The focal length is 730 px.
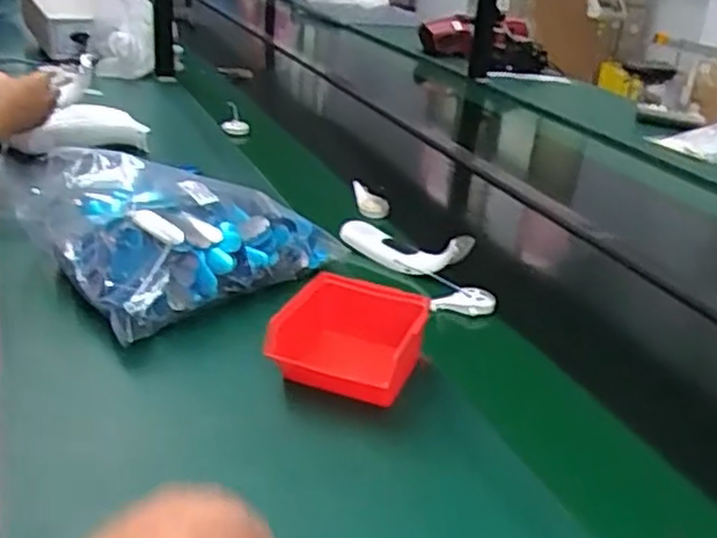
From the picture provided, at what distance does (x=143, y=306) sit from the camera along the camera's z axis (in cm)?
73.6

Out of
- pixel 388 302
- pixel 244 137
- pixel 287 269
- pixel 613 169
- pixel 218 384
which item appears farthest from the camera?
pixel 613 169

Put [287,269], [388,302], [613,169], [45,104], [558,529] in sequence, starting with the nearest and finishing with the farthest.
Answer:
[558,529] → [388,302] → [287,269] → [45,104] → [613,169]

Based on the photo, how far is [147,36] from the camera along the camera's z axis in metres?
1.913

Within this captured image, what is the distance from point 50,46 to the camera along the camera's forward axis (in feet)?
6.441

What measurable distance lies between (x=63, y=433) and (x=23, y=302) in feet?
0.983

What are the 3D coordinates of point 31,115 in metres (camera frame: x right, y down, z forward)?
(-0.461, -0.217, 1.062)

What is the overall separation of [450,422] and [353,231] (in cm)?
41.7

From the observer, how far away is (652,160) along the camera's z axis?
1.642 m

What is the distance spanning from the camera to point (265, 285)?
0.852 meters

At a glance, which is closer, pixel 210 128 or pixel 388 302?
pixel 388 302

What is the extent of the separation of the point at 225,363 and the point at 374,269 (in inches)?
11.39

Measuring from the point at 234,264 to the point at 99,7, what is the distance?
1.549m

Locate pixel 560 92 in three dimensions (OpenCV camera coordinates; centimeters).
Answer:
(62.0, -54.4, 222.6)

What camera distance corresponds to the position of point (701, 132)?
1694mm

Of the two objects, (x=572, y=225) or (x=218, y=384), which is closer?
(x=218, y=384)

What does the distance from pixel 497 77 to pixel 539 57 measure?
0.172m

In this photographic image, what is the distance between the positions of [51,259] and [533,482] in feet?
1.993

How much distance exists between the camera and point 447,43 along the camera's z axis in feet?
8.239

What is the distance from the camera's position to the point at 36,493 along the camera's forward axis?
552 millimetres

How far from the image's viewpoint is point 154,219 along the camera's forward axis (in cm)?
79.0

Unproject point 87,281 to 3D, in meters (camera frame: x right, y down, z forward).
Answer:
(-0.282, 0.013, 0.780)

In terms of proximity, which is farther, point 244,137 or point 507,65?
point 507,65
